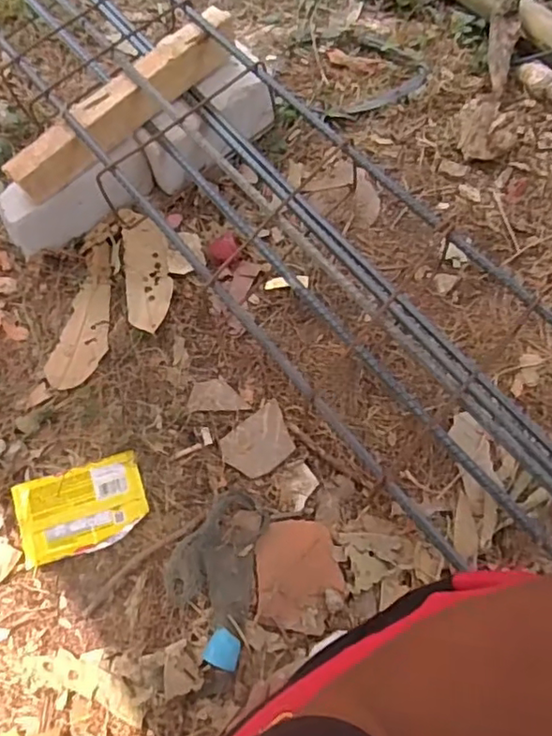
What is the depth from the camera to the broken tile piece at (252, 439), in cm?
71.1
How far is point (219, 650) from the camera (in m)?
0.61
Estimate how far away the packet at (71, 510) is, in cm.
69.6
